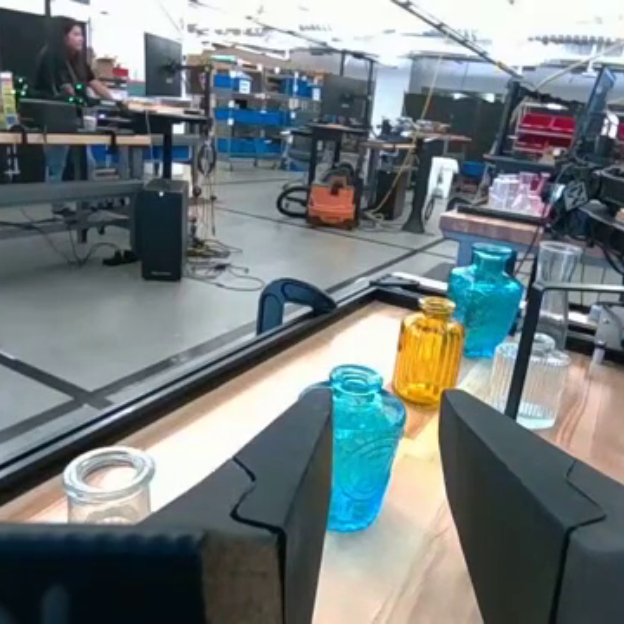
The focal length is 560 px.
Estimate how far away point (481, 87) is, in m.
5.338
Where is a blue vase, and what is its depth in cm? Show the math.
Position in the image: (368, 409)
Edge pixels: (366, 368), (366, 526)
Size in pixels = 526 − 368 = 158 px
Real size ≈ 10.2 cm
Depth = focal length × real size ÷ size in pixels = 560 × 10.2 ÷ 158 = 36.2 cm
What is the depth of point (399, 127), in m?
5.498
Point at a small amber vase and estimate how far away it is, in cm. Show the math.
Position in the image: (430, 344)
Edge pixels: (421, 405), (438, 299)
Size in pixels = √((438 − 421)² + (405 − 299)²) = 107 px
Real size ≈ 10.2 cm
Depth = focal length × real size ÷ size in pixels = 560 × 10.2 ÷ 107 = 53.4 cm
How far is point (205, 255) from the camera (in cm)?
429.4
